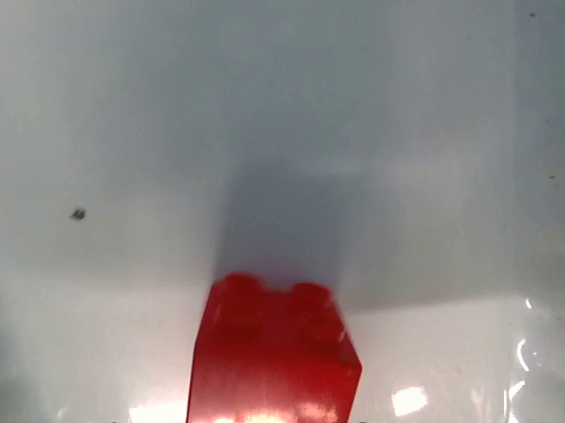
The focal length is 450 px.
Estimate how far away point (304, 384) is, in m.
0.084
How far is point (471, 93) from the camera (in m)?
0.091
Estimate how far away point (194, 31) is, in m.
0.094
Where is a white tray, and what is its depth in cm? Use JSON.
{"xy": [34, 136], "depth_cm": 10.5}
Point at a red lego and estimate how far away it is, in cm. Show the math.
Position in the image: (270, 394)
Edge pixels: (190, 381), (351, 404)
Span in the image = √((351 - 190)² + (404 - 381)²) = 163 px
Real span ≈ 3.1 cm
Distance from the camera = focal length · real span / span in the image = 450 · 3.1 / 163 = 8.6 cm
